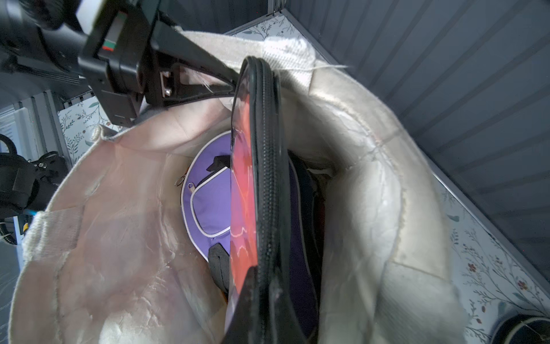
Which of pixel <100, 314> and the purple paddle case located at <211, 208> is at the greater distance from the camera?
It would be the purple paddle case located at <211, 208>.
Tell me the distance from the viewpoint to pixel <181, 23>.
Roughly 14.0 centimetres from the viewpoint.
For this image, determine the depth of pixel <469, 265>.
About 38.4 centimetres from the camera.
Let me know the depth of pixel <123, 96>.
The depth is 12.2 centimetres.
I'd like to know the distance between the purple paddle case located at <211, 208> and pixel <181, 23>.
Roughly 20.4 centimetres.
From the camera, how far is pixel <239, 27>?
I'd say 63.5 centimetres.
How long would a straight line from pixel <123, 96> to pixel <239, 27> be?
Straight line: 64.4 centimetres.
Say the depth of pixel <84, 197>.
Approximately 17.4 centimetres.
